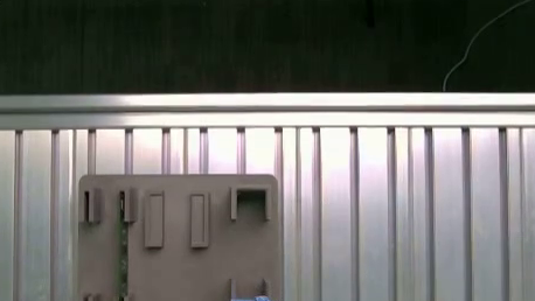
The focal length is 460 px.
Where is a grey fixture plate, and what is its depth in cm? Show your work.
Position in the image: (179, 263)
Edges: (75, 282), (280, 282)
Size in pixels = 280 - 75 = 205 px
Real size ~ 21.3 cm
Distance = focal length * real size / size in pixels = 460 * 21.3 / 205 = 47.8 cm
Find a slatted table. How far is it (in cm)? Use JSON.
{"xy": [423, 275], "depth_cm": 48.6}
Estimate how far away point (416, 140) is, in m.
0.490
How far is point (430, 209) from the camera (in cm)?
48.8
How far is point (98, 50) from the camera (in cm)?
131.7
